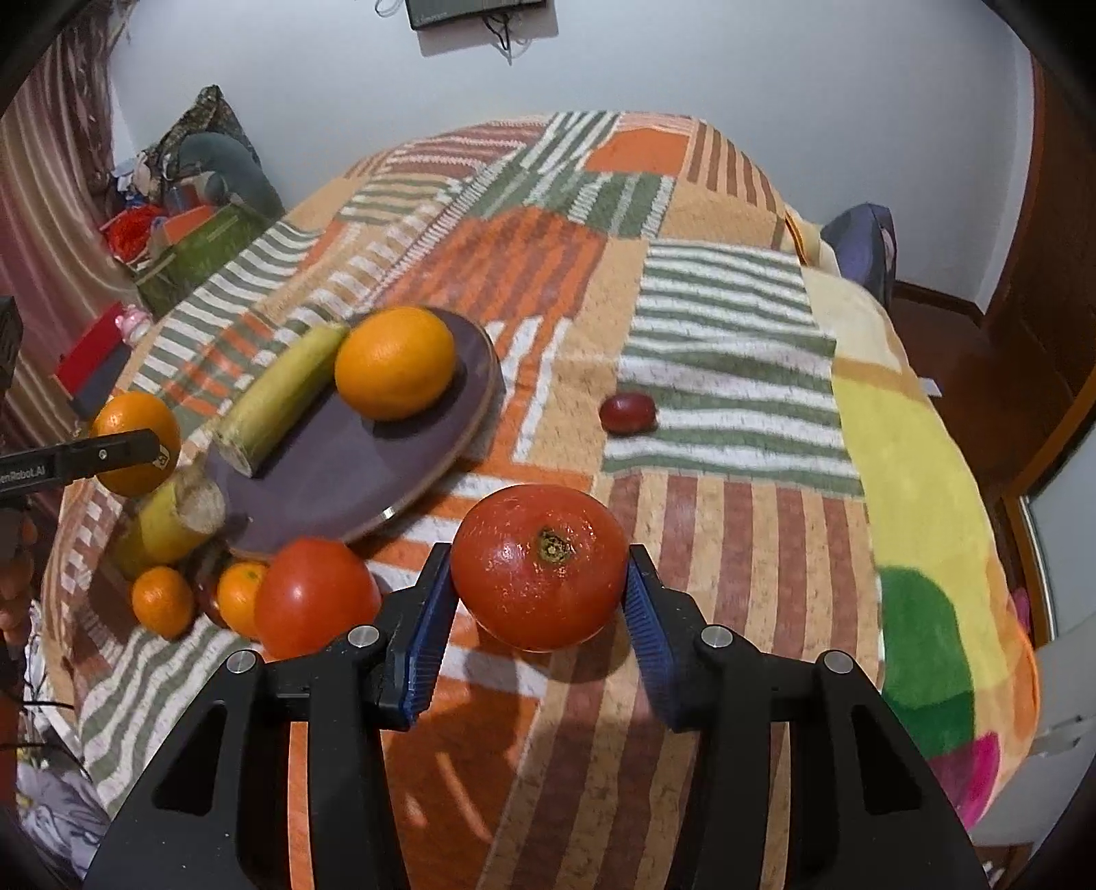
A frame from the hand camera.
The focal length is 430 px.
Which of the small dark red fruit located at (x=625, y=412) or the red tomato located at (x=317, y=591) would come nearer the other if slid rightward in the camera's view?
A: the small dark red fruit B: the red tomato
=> B
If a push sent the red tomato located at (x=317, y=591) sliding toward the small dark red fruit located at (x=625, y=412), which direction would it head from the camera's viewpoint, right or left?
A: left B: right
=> B
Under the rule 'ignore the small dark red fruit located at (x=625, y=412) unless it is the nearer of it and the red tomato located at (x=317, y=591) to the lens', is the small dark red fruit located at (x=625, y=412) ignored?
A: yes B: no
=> A
